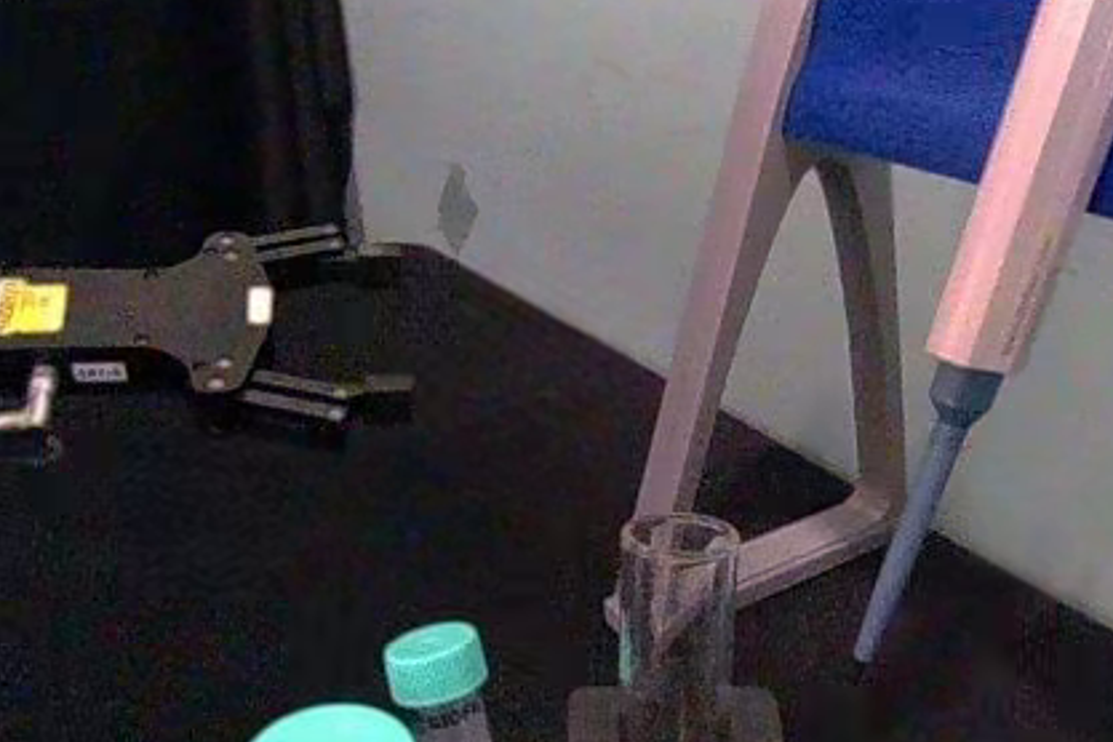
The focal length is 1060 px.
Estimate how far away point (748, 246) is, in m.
0.379
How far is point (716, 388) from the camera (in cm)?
39.7
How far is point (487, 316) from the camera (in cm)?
76.8
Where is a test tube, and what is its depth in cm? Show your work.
Pixel: (668, 732)
Endpoints: (623, 720), (727, 724)
Apparent size = sqrt((727 - 623)**2 + (724 - 720)**2) = 104 px
Actual size ~ 1.4 cm
Depth = focal length * actual size / apparent size = 1060 * 1.4 / 104 = 14.3 cm
